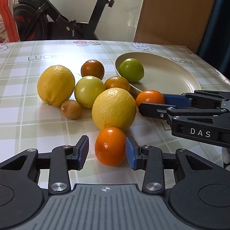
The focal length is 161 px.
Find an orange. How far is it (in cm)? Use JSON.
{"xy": [109, 146], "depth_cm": 14.6}
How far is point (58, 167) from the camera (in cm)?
7.7
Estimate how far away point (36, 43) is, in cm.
41.6
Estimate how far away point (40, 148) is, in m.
0.177
